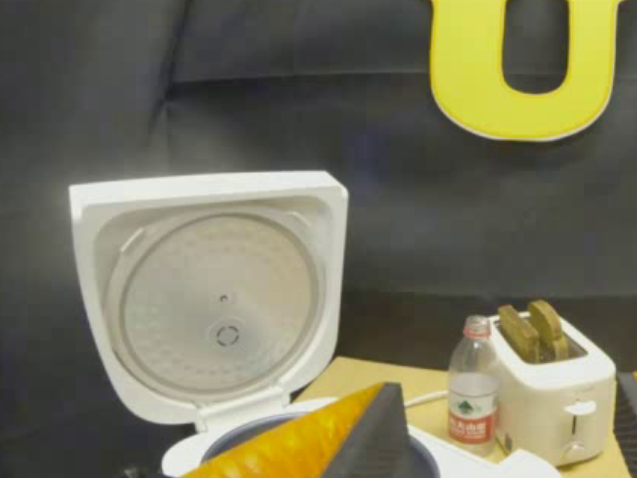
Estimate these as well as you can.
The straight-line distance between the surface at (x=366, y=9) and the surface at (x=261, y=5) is 8.9 inches.
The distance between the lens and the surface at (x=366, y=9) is 30.2 inches.
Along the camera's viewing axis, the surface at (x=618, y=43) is 24.0 inches out.
